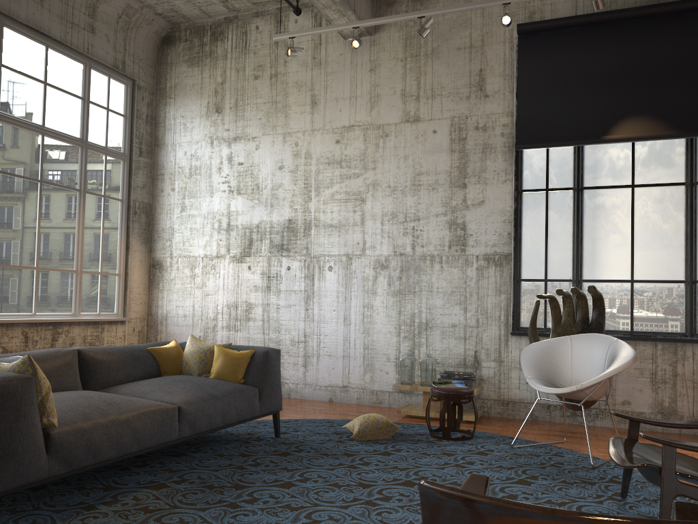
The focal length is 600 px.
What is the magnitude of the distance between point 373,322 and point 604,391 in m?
3.07

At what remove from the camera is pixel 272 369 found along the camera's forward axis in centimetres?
534

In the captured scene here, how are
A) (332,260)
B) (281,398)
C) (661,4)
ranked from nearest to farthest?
(281,398) < (661,4) < (332,260)

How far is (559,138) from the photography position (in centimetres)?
676

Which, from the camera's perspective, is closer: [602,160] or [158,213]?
[602,160]

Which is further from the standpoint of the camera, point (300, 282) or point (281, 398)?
point (300, 282)

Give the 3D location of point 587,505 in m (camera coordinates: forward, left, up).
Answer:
(3.84, -1.51, -1.42)

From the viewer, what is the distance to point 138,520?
11.0 feet

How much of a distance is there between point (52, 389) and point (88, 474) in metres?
0.64

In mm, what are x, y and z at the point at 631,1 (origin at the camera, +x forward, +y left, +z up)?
(6577, -3076, 3050)

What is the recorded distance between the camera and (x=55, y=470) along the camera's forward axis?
3.29 meters

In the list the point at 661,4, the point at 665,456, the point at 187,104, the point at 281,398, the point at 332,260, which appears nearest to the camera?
the point at 665,456

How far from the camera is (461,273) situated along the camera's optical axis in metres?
7.14

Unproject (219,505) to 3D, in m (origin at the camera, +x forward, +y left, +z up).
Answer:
(3.66, 0.79, -1.35)

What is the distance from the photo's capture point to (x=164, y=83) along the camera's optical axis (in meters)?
8.90

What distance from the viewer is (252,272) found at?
26.9 ft

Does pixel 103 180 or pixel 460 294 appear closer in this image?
pixel 460 294

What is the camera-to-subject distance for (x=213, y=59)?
28.2 ft

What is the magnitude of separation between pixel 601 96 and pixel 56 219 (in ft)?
21.4

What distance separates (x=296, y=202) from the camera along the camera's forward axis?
26.2ft

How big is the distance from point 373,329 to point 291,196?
2.08 metres

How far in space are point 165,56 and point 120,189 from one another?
2.15m

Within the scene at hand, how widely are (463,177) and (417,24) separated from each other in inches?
79.7
